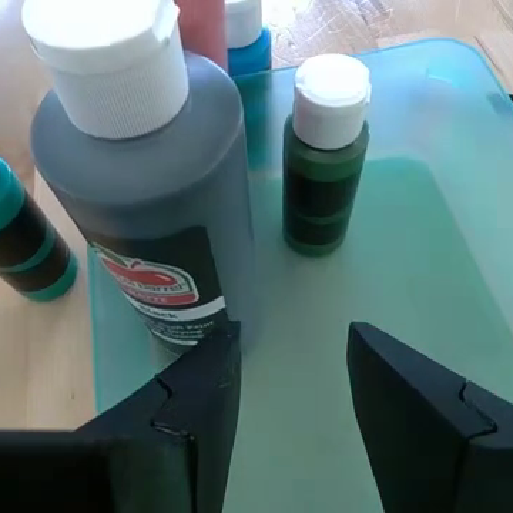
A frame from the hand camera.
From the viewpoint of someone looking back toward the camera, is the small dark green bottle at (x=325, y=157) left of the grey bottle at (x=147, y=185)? yes
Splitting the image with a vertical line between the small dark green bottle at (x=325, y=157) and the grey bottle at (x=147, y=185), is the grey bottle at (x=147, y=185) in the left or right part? left
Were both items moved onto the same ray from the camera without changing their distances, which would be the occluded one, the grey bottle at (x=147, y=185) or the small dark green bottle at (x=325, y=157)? the small dark green bottle
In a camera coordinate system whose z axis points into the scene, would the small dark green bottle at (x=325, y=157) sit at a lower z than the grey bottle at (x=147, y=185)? no
